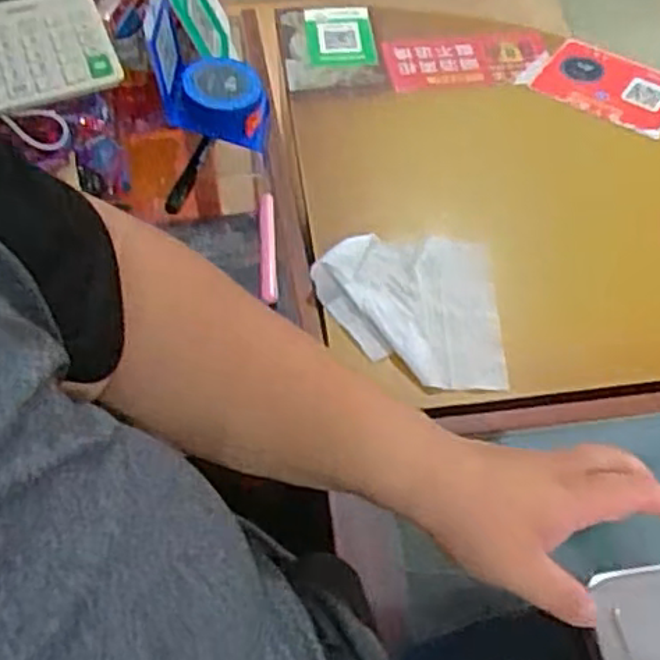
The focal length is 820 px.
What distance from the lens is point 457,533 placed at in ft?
1.42

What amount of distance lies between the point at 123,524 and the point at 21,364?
0.06m

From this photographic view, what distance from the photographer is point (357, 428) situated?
1.409ft

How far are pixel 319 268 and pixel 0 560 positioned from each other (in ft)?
1.73

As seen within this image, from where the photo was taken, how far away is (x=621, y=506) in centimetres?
45.0

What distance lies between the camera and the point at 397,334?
27.98 inches

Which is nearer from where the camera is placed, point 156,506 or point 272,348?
point 156,506

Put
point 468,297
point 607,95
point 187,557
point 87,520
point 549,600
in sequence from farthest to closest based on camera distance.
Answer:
point 607,95, point 468,297, point 549,600, point 187,557, point 87,520

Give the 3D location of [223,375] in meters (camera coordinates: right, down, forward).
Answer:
(-0.056, 0.024, 0.428)

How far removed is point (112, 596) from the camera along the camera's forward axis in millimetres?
264

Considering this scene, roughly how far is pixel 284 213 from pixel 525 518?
1.611 feet

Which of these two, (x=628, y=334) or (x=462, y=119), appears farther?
(x=462, y=119)

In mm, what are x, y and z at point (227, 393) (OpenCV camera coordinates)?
(-54, 33, 431)

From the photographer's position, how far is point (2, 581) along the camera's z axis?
9.36 inches

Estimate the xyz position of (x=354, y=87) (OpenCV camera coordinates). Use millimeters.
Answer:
(28, -279, 929)

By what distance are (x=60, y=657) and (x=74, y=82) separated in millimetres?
545

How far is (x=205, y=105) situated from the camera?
2.597ft

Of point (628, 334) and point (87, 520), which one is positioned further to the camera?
point (628, 334)

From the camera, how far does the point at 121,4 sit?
82.0 centimetres

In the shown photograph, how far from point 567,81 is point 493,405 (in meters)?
0.45

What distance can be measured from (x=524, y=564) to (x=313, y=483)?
121 mm

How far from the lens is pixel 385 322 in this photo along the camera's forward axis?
0.72 m

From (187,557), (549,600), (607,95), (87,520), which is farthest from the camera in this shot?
(607,95)
